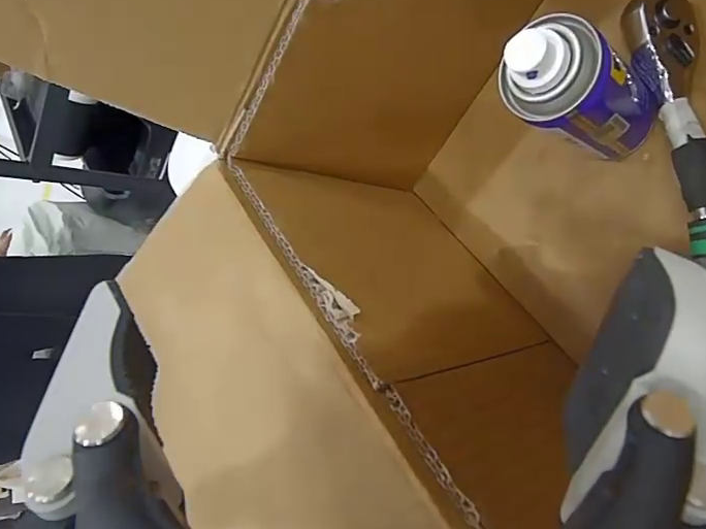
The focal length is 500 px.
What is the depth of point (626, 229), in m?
0.272
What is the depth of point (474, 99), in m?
0.336
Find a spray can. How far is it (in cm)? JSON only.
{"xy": [560, 74], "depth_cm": 19.5}
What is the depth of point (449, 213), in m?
0.348
